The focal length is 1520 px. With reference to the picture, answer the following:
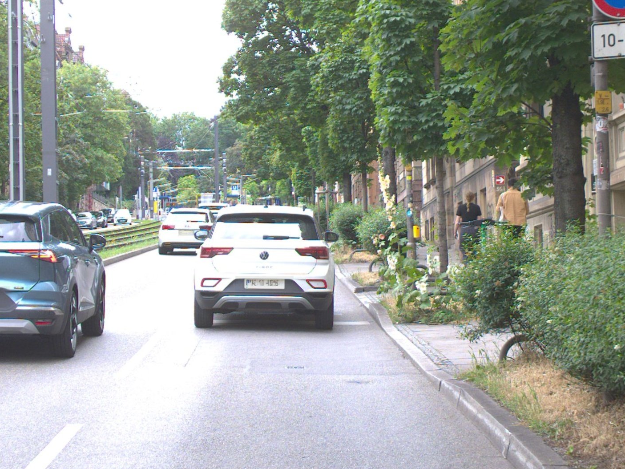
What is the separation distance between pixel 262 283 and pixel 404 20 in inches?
176

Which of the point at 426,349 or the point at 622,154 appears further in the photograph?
the point at 622,154

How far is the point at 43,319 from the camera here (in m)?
14.0

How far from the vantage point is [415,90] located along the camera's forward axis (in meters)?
20.3

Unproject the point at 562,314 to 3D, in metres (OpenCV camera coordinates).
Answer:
(1.37, 0.43, 8.40)

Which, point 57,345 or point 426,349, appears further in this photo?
point 426,349

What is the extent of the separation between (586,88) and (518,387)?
2.20 m

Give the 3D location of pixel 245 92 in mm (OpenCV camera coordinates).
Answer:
(-2067, -4381, 47283)

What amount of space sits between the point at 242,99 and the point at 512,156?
3427 cm

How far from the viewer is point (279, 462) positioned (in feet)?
30.1

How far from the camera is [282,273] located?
1818 cm

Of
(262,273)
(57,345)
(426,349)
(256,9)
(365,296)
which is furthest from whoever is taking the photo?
(256,9)

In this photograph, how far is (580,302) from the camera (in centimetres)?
778

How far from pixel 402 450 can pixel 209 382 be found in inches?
160

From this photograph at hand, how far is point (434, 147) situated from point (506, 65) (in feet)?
28.8

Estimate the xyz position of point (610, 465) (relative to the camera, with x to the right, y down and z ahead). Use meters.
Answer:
(1.58, 1.22, 8.15)

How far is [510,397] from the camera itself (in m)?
10.8

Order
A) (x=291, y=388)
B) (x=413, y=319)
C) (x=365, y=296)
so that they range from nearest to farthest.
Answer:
(x=291, y=388)
(x=413, y=319)
(x=365, y=296)

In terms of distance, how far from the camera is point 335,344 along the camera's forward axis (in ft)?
56.9

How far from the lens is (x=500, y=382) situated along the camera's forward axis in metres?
11.5

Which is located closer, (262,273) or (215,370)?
(215,370)

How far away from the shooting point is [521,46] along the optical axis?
36.6ft

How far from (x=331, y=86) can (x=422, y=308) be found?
18.8 meters
